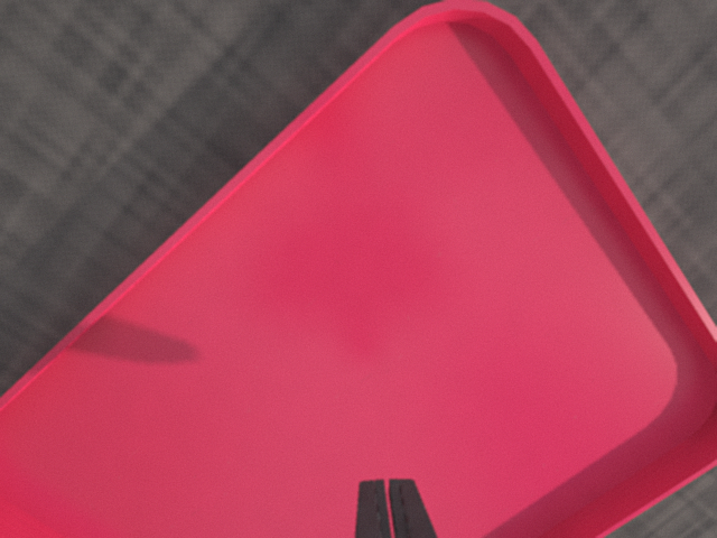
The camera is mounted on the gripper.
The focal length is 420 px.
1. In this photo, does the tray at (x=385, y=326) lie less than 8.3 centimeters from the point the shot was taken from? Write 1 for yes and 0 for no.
0
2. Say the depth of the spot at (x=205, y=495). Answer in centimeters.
14.3 centimeters
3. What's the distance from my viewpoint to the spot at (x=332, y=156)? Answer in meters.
0.112 meters
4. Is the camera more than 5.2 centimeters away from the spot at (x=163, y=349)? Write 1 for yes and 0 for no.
1
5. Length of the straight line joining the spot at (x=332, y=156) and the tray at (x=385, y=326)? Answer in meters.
0.052 meters
